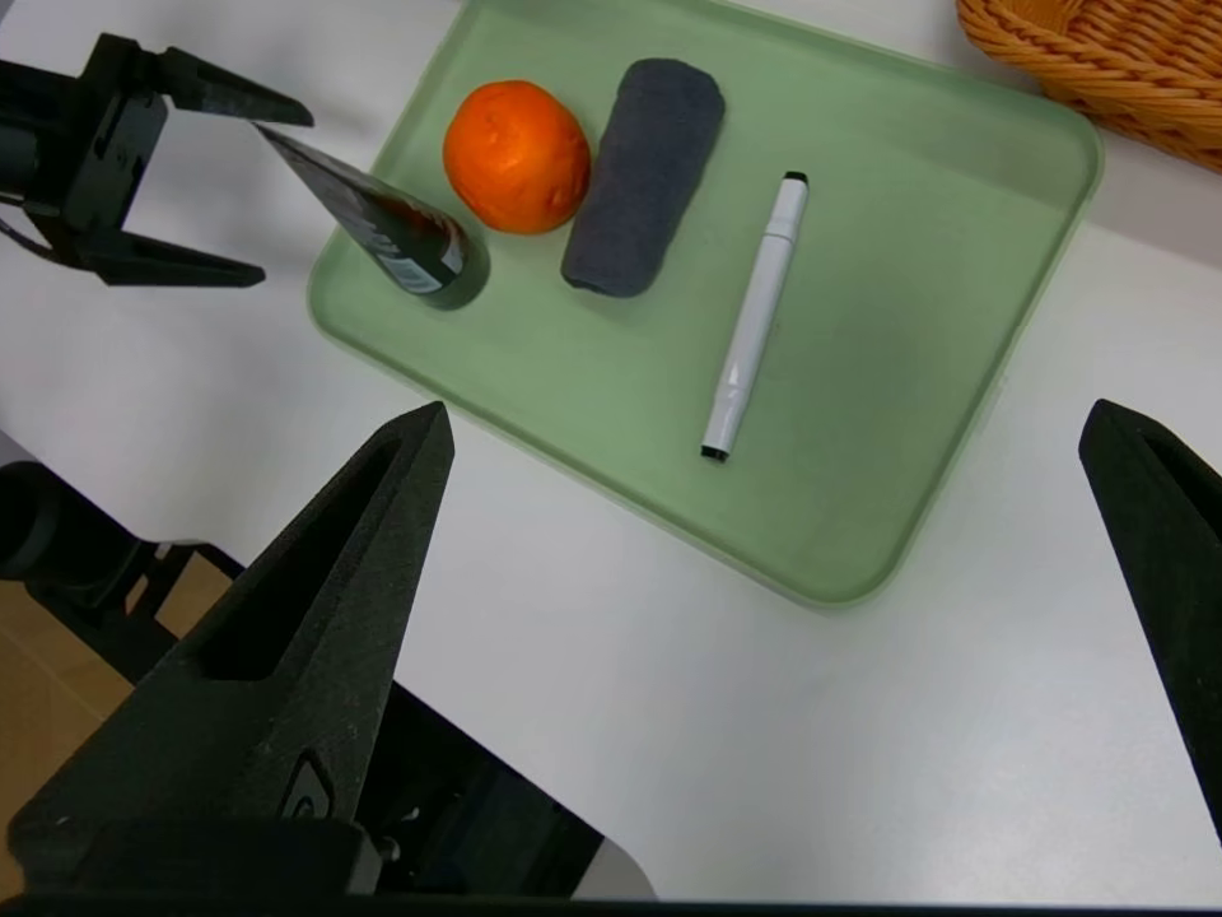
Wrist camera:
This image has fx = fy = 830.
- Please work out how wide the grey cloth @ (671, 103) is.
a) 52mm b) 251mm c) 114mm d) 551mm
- a
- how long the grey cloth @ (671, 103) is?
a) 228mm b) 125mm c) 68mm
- b
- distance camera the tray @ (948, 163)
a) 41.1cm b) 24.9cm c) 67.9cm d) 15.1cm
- a
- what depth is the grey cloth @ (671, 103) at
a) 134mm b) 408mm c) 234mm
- b
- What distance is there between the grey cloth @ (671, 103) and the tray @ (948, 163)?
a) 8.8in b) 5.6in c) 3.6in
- b
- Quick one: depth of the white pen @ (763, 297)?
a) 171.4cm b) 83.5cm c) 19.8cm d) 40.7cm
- d
